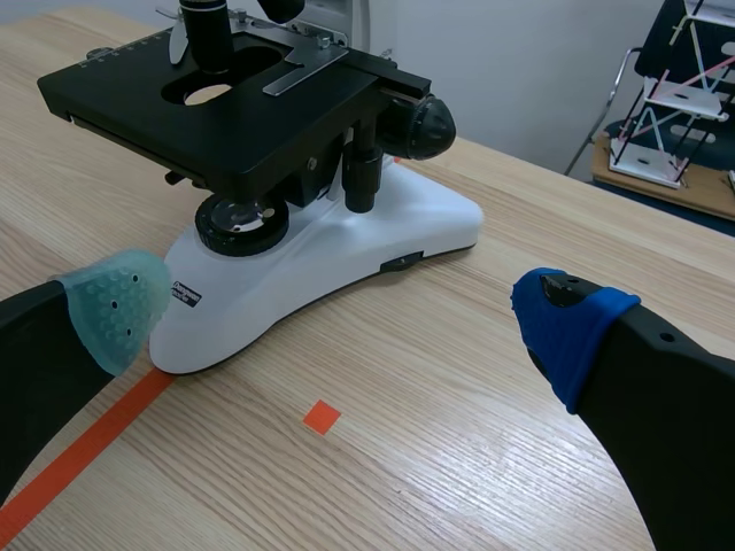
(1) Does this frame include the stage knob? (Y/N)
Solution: Y
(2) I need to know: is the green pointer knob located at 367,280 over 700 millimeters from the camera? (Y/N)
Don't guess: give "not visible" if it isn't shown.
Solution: not visible
